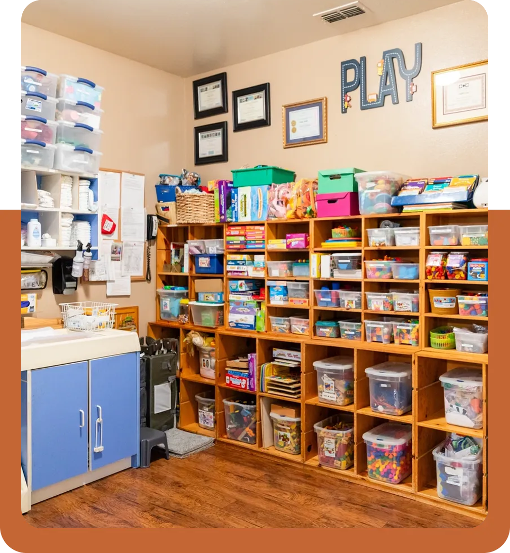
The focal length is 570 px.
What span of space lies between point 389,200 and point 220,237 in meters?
1.67

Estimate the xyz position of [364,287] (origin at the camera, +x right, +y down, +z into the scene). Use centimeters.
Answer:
(70, 7, 366)

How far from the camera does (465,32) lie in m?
3.57

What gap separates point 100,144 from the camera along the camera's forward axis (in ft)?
14.2

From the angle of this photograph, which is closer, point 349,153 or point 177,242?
point 349,153

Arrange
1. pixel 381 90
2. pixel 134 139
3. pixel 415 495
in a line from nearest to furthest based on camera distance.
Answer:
pixel 415 495 < pixel 381 90 < pixel 134 139

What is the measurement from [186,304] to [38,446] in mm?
1722

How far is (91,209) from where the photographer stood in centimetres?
395

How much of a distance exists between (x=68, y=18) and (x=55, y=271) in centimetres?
171

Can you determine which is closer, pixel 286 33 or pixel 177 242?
pixel 286 33

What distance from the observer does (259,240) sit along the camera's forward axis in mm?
4148

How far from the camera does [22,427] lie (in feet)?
10.2

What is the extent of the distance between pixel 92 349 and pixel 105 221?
1271mm

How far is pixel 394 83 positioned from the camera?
12.6ft

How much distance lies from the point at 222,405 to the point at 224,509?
4.02ft

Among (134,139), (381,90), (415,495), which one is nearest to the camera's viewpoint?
(415,495)

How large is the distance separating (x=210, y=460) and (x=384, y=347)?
1.43 metres

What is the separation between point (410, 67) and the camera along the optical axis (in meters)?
3.80

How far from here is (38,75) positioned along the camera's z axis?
139 inches

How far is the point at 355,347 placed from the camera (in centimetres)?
360

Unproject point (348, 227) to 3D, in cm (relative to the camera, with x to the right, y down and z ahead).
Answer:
(63, -33, 385)

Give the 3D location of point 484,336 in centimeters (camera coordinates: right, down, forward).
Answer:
(128, 33, 321)
